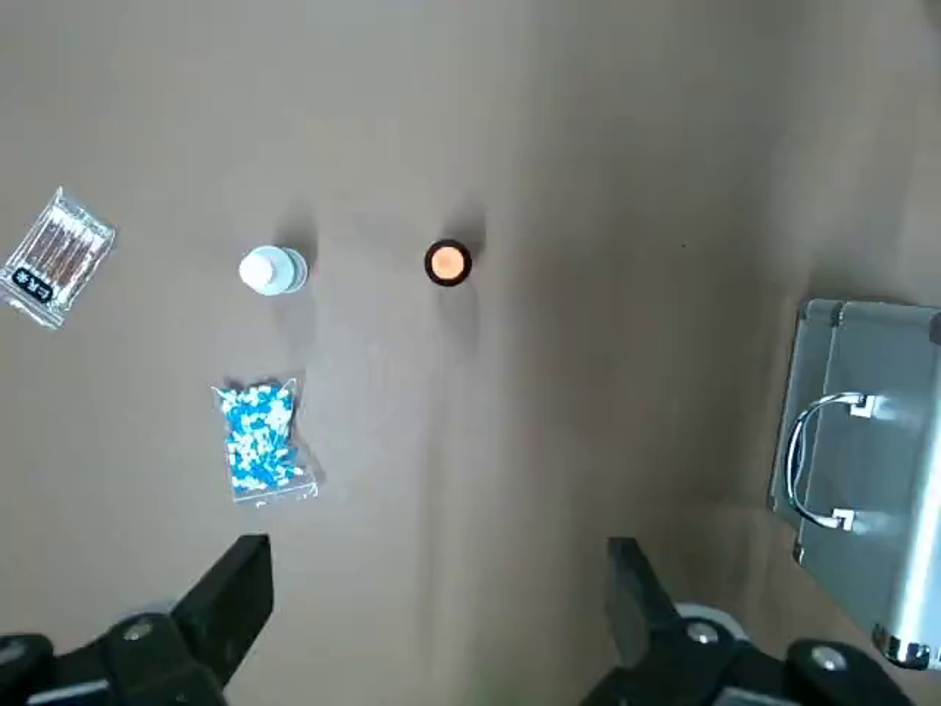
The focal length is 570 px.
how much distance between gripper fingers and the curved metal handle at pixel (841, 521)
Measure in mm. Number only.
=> 437
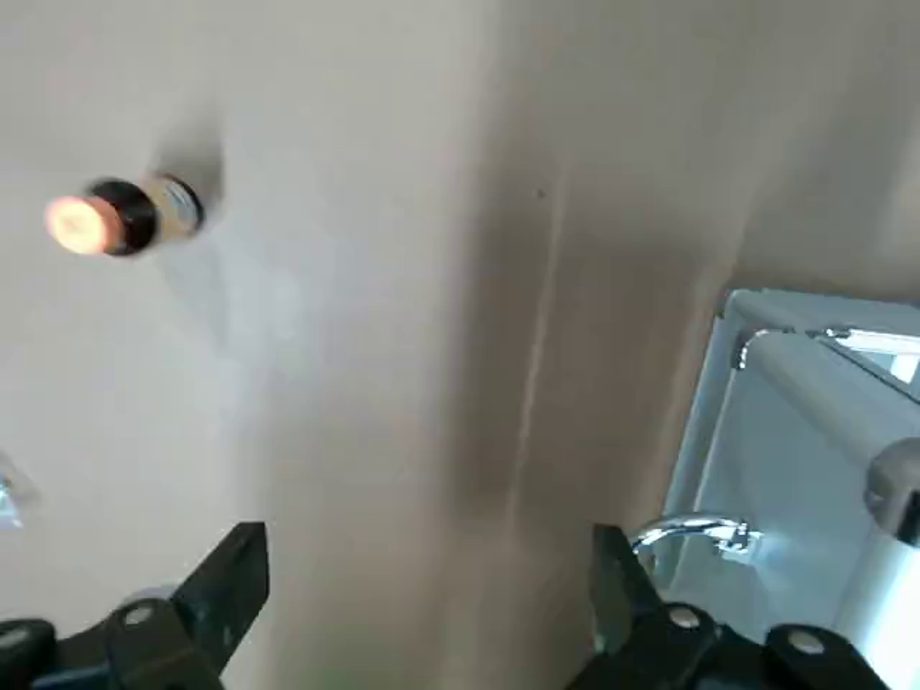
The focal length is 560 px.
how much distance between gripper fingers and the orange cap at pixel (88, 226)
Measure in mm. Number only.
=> 257
